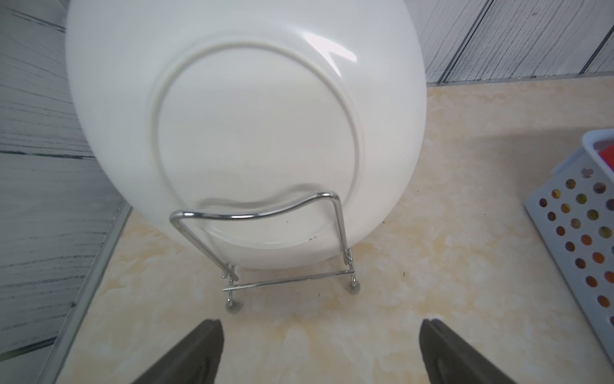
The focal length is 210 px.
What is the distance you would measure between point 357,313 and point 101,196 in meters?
0.36

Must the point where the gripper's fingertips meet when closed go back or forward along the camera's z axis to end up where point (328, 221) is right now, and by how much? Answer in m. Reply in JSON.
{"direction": "forward", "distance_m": 0.044}

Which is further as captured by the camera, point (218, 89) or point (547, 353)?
point (547, 353)

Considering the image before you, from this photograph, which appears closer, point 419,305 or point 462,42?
point 419,305

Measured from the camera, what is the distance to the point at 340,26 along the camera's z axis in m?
0.09

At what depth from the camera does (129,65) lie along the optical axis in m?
0.09

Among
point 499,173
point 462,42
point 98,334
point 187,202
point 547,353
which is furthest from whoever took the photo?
point 462,42

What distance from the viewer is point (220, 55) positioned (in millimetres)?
87

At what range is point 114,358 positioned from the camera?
7.52 inches

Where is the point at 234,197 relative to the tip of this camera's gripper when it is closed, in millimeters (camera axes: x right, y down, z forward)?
(-47, -53, 30)

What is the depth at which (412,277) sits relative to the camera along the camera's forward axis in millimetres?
210

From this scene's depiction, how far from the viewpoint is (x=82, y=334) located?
20.2 centimetres

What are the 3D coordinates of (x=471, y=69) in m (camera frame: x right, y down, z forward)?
(0.253, -0.203, 0.347)

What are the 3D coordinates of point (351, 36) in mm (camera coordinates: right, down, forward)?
(16, -66, 91)

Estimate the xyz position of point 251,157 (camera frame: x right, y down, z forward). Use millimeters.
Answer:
(-33, -22, 112)

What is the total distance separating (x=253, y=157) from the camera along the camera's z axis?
0.11 meters

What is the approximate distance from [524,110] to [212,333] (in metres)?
0.45

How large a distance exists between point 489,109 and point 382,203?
0.985 ft

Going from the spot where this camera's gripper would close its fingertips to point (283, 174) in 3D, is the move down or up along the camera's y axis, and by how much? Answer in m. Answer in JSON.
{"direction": "up", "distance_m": 0.065}

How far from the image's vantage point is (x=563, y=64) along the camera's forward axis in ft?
1.12

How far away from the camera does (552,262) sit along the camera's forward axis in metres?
0.21

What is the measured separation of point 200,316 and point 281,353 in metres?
0.08

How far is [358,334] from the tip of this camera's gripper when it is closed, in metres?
0.12

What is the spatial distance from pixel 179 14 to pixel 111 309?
0.26 meters

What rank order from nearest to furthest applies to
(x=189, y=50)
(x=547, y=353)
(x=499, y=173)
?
1. (x=189, y=50)
2. (x=547, y=353)
3. (x=499, y=173)

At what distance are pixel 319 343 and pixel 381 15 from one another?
214 millimetres

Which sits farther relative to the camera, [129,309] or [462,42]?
[462,42]
